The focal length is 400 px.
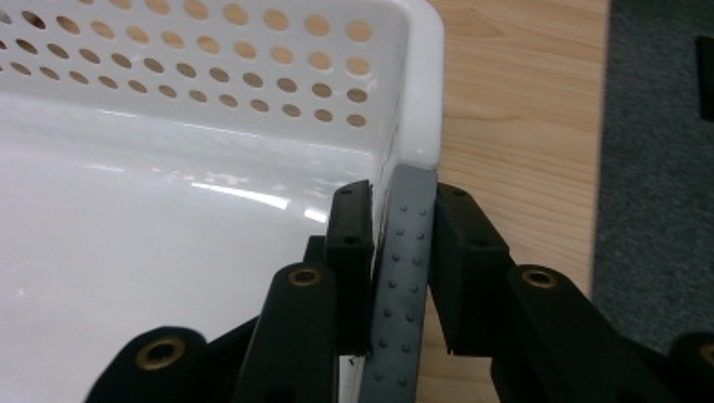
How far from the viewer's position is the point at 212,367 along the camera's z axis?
2.50 inches

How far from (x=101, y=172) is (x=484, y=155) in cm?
19.6

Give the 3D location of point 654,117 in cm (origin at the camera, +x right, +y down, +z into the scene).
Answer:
(75.2, -21.2, 98.8)

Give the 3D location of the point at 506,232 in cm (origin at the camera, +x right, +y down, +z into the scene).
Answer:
(6.8, 1.4, 17.9)

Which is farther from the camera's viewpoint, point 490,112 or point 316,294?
point 490,112

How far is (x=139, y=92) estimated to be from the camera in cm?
20.2

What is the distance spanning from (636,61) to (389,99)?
4.021 feet

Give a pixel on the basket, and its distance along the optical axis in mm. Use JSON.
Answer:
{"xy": [201, 35], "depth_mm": 171}

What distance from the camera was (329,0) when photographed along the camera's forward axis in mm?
146

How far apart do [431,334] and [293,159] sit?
10.9 cm

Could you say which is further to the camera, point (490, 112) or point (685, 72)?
point (685, 72)

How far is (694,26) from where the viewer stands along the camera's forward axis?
3.760 ft

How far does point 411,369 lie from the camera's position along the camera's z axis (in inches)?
2.88

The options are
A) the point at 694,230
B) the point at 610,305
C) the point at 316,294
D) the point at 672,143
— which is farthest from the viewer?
the point at 672,143

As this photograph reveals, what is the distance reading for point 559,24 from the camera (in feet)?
0.795

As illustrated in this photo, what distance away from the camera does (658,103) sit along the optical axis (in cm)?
101.2

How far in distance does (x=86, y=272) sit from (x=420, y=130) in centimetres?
16.9

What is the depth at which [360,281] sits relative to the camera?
0.249 ft
